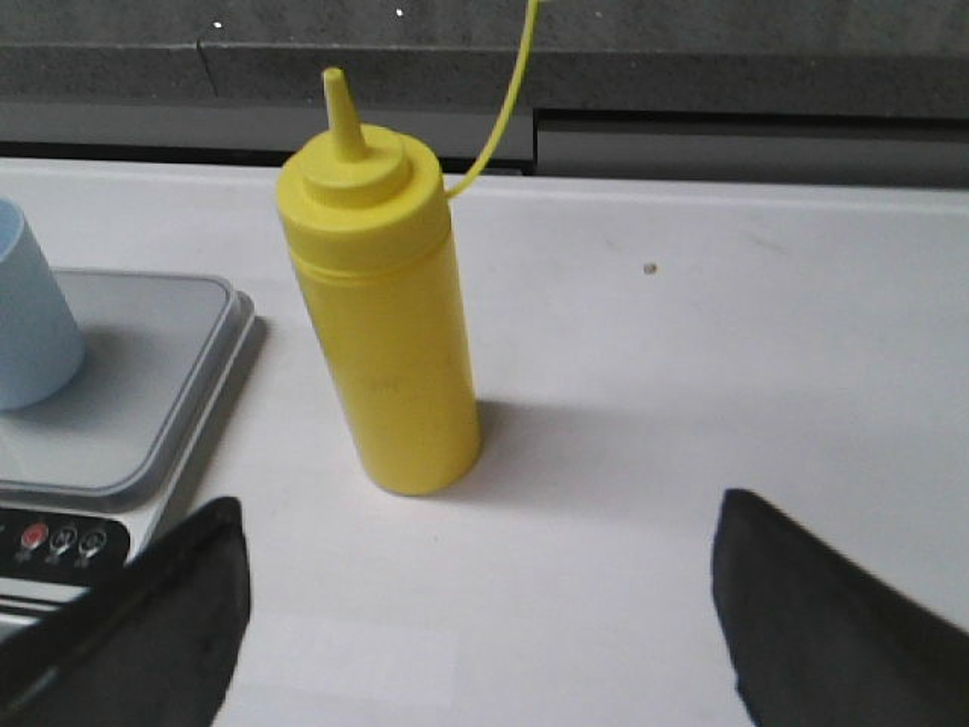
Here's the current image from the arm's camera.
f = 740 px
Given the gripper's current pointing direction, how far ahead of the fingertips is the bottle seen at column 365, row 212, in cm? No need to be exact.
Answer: about 15 centimeters
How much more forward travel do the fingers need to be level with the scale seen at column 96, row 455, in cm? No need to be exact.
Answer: about 21 centimeters
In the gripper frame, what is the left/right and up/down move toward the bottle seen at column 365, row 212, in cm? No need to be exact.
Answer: 4 centimeters to the left, then 2 centimeters up
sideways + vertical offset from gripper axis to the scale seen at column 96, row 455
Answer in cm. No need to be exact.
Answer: 19 centimeters to the left, then 10 centimeters down
